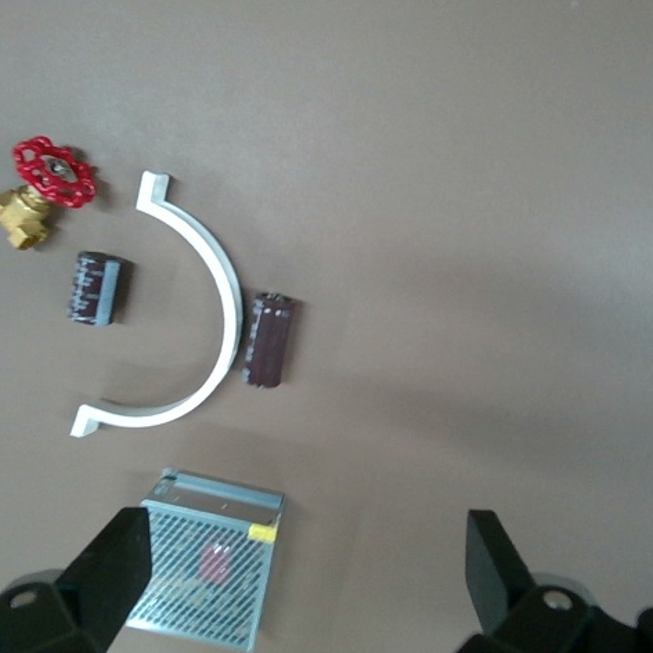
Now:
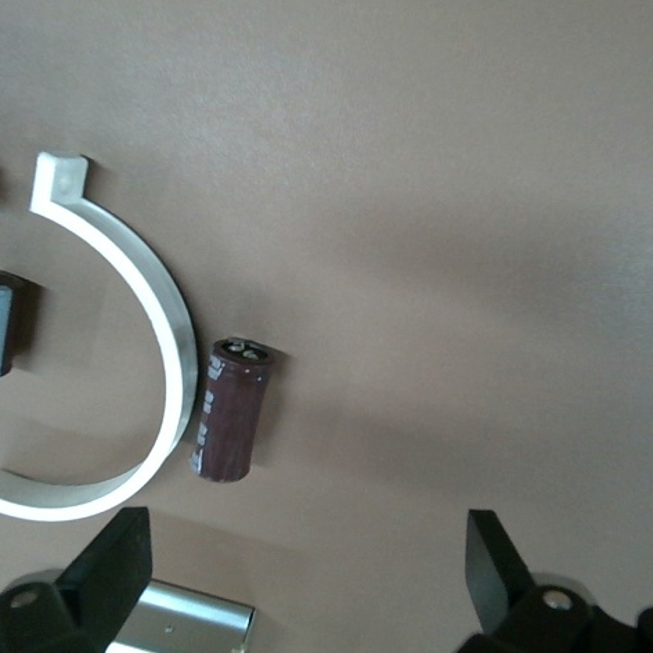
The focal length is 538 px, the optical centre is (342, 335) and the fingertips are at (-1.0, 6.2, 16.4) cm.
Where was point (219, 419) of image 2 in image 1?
[261, 342]
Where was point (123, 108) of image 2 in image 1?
[192, 142]
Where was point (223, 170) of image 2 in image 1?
[259, 179]
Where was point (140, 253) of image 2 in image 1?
[204, 236]
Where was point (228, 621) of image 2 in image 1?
[266, 502]
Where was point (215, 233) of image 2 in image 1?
[254, 221]
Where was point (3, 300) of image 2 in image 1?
[114, 270]
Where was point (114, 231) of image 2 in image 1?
[187, 222]
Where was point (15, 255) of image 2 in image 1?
[117, 242]
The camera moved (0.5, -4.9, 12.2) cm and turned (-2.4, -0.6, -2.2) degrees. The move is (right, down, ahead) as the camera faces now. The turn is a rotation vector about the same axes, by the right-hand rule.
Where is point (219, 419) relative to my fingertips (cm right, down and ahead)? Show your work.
In image 1: (261, 342)
Lens distortion: small
Without the rotation = (261, 342) rotated by (2.4, 0.6, 2.2) degrees = (267, 316)
Shift in y = 316 - 419 = -103 px
Pixels from centre = 316 - 335 = -19 px
Depth = (focal length * move down - pixels from centre * move ahead) / shift = (538 * (-4.9) - (-19) * 12.2) / (-103) = (-2636.2 - (-231.8)) / (-103) = -2404.4 / (-103) = 23.3 cm
Right of the camera = (x - centre x) * depth / focal length = (219 - 342) * 23.3 / 538 = -5.3 cm
Down from the camera = (y - centre y) * depth / focal length = (419 - 335) * 23.3 / 538 = 3.6 cm
From the fingertips = (right, down, depth) - fingertips = (-5.3, 3.6, 23.3) - (-1.0, 6.2, 16.4) = (-4.3, -2.6, 6.9) cm
Would the fingertips close on that exact spot? no
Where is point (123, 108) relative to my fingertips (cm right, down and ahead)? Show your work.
In image 1: (192, 142)
Lens distortion: small
Without the rotation = (192, 142) rotated by (2.4, 0.6, 2.2) degrees = (204, 111)
Shift in x = 204 - 123 = 81 px
Pixels from centre = 204 - 342 = -138 px
Depth = (focal length * move right - pixels from centre * move ahead) / shift = (538 * 0.5 - (-138) * 12.2) / 81 = (269 - (-1683.6)) / 81 = 1952.6 / 81 = 24.1 cm
Right of the camera ~ -9.9 cm
Down from the camera ~ -10.3 cm
From the fingertips = (right, down, depth) - fingertips = (-9.9, -10.3, 24.1) - (-1.0, 6.2, 16.4) = (-8.9, -16.5, 7.7) cm
Would the fingertips close on that exact spot? no
